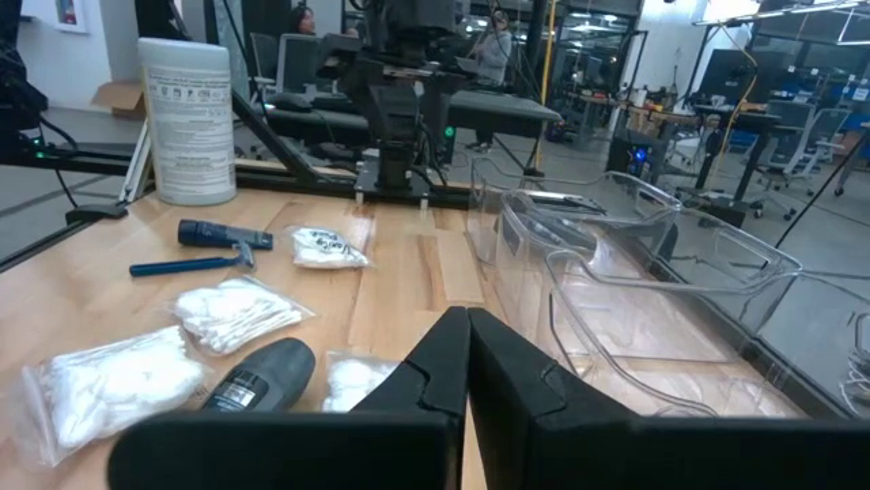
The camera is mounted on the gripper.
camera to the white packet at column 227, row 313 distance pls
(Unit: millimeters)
362 mm
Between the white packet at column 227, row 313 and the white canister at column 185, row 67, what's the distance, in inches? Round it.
14 in
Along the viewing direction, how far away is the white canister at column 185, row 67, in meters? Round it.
0.55 m
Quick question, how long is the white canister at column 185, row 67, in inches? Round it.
8 in
